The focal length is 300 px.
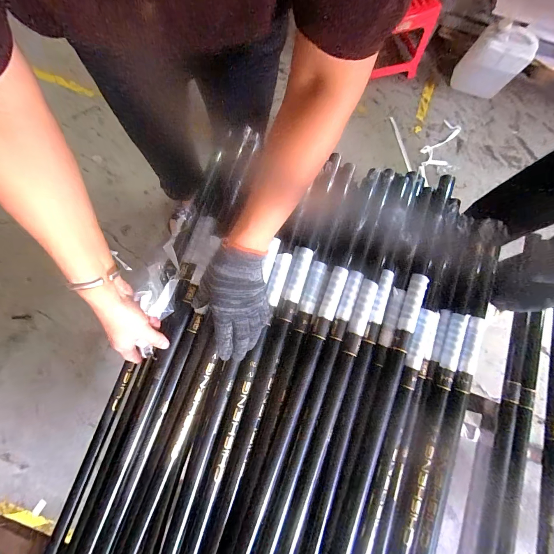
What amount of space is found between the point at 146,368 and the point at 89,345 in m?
0.695

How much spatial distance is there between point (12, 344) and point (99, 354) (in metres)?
0.304

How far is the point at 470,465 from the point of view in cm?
52.6

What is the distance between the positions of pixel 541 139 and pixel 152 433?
5.837 feet

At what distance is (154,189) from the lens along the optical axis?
1.153m

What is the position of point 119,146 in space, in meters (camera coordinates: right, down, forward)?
(-0.580, -0.476, 1.094)

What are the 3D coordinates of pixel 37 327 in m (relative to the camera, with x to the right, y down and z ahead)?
(-0.844, 0.178, 1.028)

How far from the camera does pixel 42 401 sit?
0.963m

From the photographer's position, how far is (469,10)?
1.258 metres

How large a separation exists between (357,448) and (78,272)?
0.438m

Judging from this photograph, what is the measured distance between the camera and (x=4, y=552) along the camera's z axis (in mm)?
427

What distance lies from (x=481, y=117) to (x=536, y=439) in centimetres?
140.8

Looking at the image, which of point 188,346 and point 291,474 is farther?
point 188,346

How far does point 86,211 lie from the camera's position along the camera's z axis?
0.334 metres

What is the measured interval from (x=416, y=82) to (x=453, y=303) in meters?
1.249

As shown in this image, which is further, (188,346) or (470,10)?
(470,10)

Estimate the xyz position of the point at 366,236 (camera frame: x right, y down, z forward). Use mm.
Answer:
(149, -67, 512)

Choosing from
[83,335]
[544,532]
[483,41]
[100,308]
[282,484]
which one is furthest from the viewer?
[483,41]

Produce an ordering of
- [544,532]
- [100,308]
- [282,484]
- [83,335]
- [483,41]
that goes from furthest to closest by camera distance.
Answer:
[483,41], [83,335], [544,532], [282,484], [100,308]

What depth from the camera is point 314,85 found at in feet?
0.997

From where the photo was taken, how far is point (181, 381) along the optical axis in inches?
17.86

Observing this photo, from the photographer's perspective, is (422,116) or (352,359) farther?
(422,116)

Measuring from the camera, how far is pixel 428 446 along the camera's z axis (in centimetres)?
47.3
